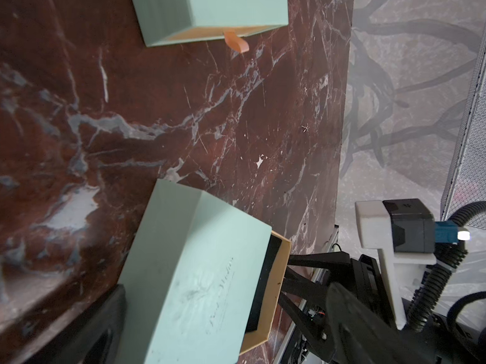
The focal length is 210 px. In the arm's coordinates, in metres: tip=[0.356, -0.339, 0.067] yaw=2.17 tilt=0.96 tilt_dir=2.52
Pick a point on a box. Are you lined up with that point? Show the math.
Box: pixel (180, 14)
Going straight down, the gripper lands at: (200, 280)
Error right in the image ≈ -0.004 m
Error up in the image ≈ 0.111 m
Image right, in the arm's axes = (cos(yaw), sin(yaw)) = (cos(2.17), sin(2.17)) = (-0.564, 0.826)
Image up, in the arm's axes = (-sin(yaw), cos(yaw)) = (-0.826, -0.564)
Move = error right × image right + error up × image up = -0.004 × (-0.564, 0.826) + 0.111 × (-0.826, -0.564) = (-0.089, -0.066) m
Target = tip + move = (0.356, -0.339) + (-0.089, -0.066) = (0.267, -0.405) m
Distance to move = √((-0.089)² + (-0.066)²) = 0.111 m
Lined up (within 0.02 m)? 0.111 ≥ 0.02, so no
